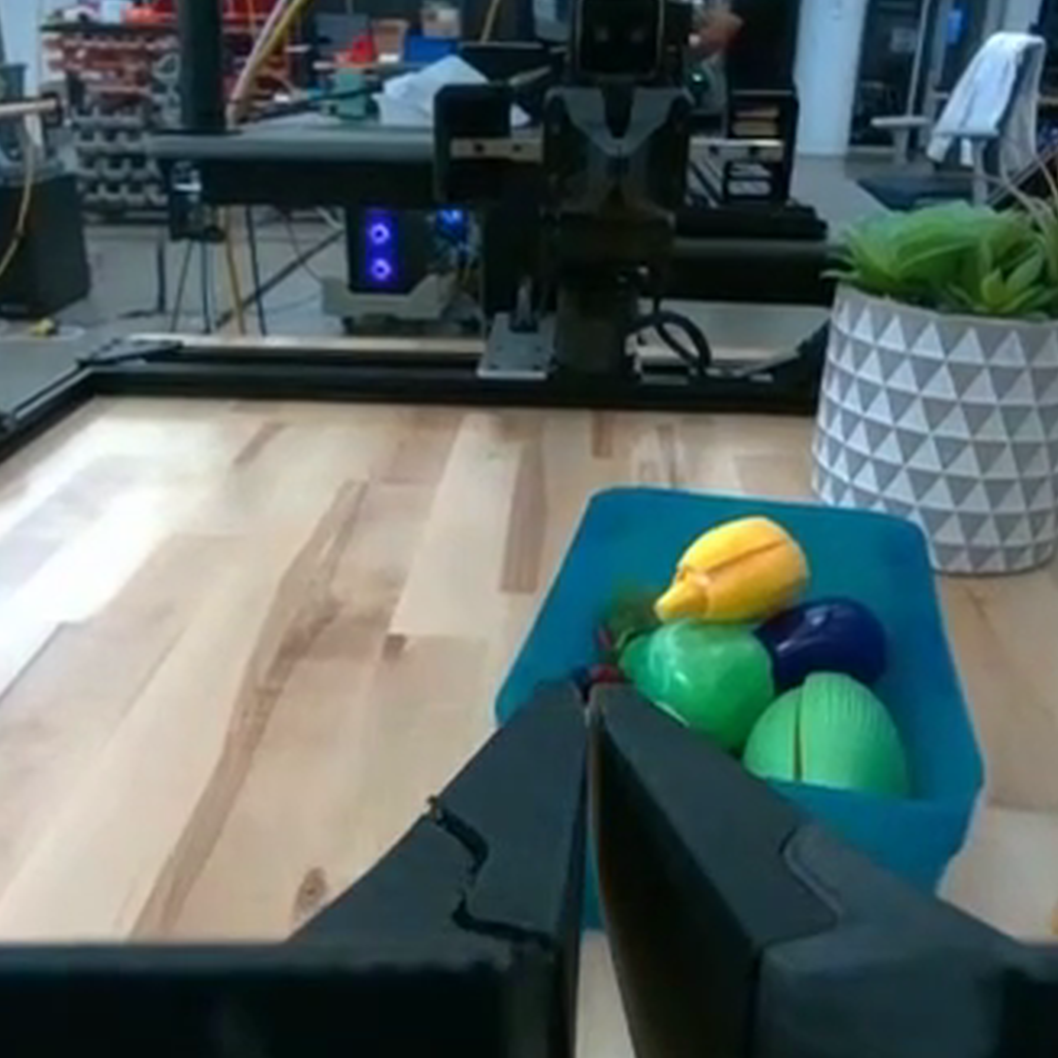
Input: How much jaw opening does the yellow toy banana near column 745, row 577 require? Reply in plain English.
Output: Approximately 1.8 inches.
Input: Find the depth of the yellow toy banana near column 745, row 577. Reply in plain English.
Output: 14.5 inches.
